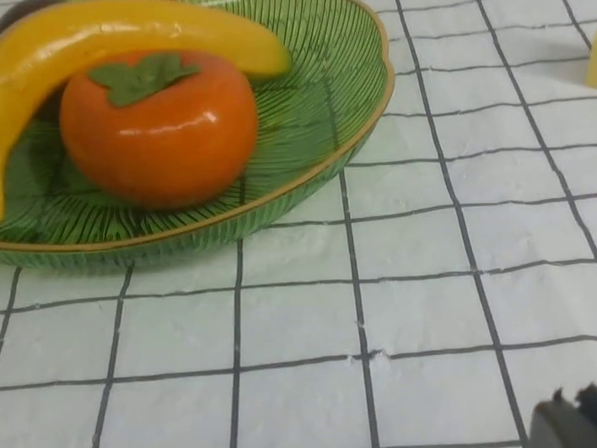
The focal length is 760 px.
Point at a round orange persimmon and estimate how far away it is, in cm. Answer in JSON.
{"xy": [159, 121], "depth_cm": 31.9}
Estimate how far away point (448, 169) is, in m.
0.358
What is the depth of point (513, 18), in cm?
45.6
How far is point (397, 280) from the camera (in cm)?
30.7
